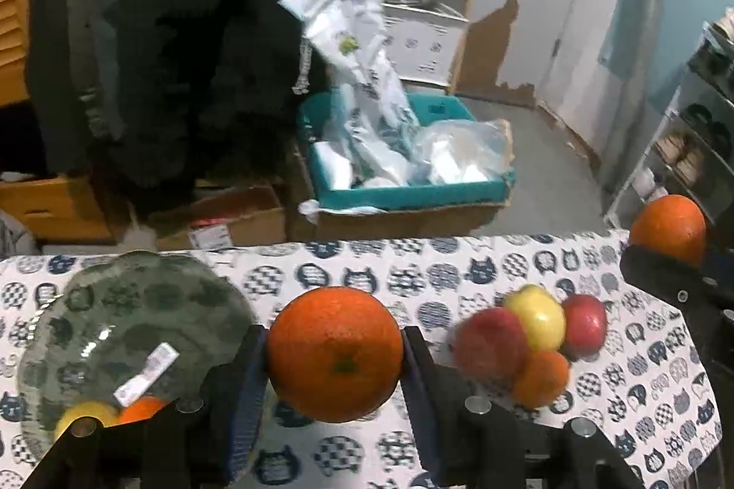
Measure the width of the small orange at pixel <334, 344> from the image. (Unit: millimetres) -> Best guess: 40 millimetres.
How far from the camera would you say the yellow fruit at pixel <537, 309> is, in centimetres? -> Its depth is about 32.5 centimetres.
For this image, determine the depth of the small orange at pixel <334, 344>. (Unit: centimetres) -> 9.9 centimetres from the camera.
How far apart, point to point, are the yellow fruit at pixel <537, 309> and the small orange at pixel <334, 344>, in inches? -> Looks like 12.2 inches.
